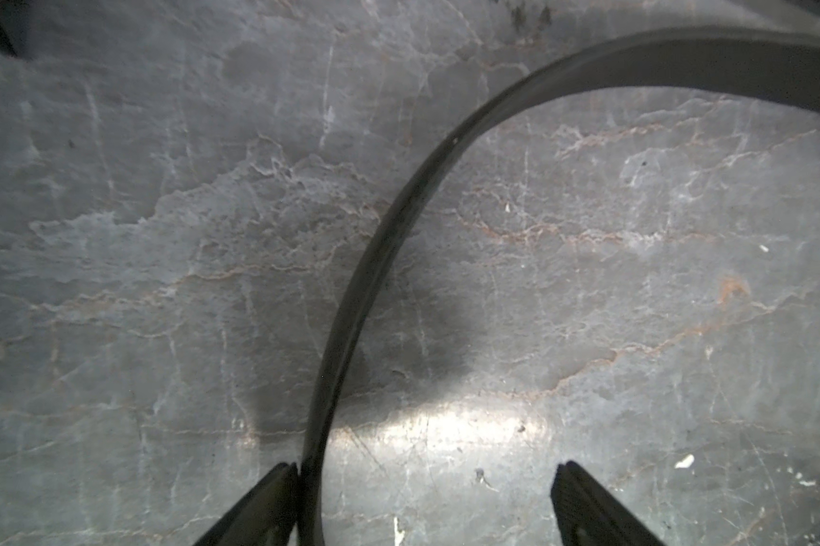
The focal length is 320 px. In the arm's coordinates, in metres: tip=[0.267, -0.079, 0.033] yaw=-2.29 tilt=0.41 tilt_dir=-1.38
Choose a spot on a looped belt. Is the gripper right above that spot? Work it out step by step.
Looped belt: at (774, 78)
Spot straight below the gripper: (405, 419)
Gap right in the image ≈ 0.164 m
Gap up in the image ≈ 0.128 m
Image right, in the arm's axes = (cos(yaw), sin(yaw)) = (cos(-2.29), sin(-2.29)) = (-0.659, -0.752)
Image up, in the arm's axes = (-sin(yaw), cos(yaw)) = (0.752, -0.659)
Move = gap right × image right + gap up × image up = 0.164 × (-0.659, -0.752) + 0.128 × (0.752, -0.659) = (-0.012, -0.208) m
Goal = tip + move = (0.267, -0.079) + (-0.012, -0.208) = (0.255, -0.287) m
Distance to move = √((-0.012)² + (-0.208)²) = 0.208 m
Lined up (within 0.02 m)? 0.208 ≥ 0.02, so no
